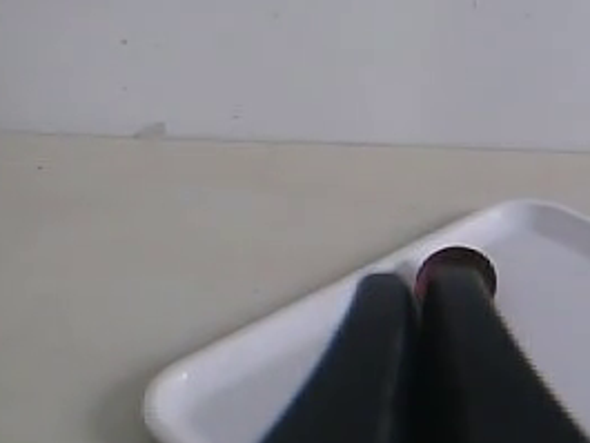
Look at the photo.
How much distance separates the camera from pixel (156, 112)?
71.7 cm

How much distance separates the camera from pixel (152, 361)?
51.6 cm

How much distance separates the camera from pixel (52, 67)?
71.5 cm

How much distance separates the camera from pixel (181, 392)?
48.7 cm

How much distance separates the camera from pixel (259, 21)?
67.3 cm

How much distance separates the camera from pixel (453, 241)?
57.9 cm

